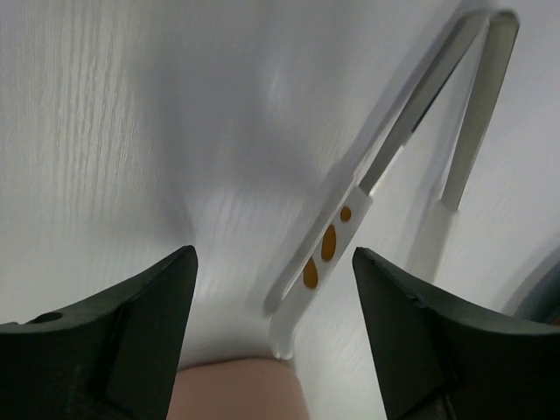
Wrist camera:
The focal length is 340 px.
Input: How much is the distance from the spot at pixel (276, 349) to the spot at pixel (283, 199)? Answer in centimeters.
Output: about 10.4 centimetres
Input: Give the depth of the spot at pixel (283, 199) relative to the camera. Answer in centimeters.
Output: about 15.3 centimetres
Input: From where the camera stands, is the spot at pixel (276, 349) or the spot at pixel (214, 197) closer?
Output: the spot at pixel (214, 197)
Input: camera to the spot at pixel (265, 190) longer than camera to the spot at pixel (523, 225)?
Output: no
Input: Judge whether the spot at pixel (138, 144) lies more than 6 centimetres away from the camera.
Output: yes
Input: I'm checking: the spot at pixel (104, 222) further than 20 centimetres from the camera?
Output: no
